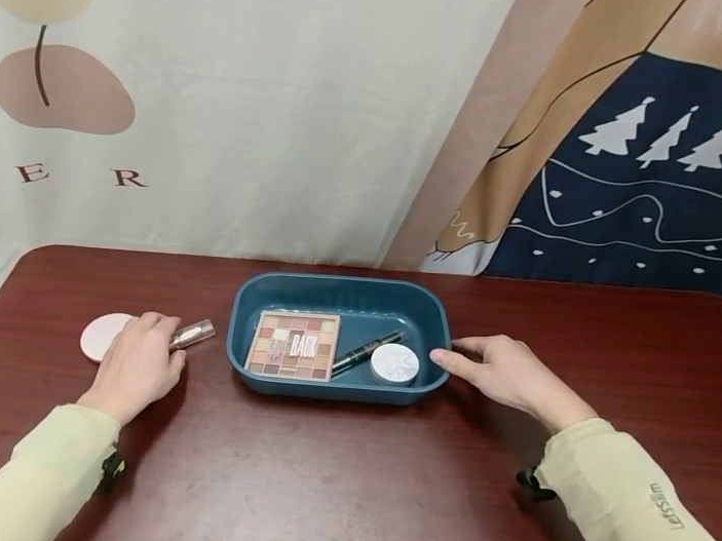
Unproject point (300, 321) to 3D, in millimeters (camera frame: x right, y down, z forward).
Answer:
(-76, 71, 603)

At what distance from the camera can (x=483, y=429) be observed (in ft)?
1.843

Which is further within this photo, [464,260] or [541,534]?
[464,260]

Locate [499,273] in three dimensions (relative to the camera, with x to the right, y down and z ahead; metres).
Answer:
(0.189, 0.005, 0.718)

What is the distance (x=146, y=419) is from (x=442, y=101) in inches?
18.72

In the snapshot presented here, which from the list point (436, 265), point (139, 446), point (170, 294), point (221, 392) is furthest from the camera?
point (436, 265)

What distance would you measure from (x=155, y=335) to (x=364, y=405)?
0.250 m

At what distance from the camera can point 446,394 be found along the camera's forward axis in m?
0.584

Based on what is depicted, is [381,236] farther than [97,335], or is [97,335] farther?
[381,236]

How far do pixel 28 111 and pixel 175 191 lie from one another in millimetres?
181

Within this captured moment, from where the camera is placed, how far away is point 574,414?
44.7cm

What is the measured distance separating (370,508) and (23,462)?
12.53 inches

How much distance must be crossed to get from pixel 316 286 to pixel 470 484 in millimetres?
293

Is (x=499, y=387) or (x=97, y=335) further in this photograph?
(x=97, y=335)

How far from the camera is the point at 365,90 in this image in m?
0.469

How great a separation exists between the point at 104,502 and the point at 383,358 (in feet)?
1.101

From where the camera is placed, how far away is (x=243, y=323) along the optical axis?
22.55 inches

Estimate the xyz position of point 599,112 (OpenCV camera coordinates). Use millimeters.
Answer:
(229, -171, 524)

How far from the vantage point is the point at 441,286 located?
2.360 ft

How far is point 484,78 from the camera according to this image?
0.476m

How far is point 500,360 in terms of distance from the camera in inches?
19.38

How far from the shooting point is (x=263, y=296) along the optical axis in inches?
23.16

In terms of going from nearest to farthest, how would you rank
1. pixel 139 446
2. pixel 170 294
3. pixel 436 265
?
pixel 139 446 → pixel 170 294 → pixel 436 265
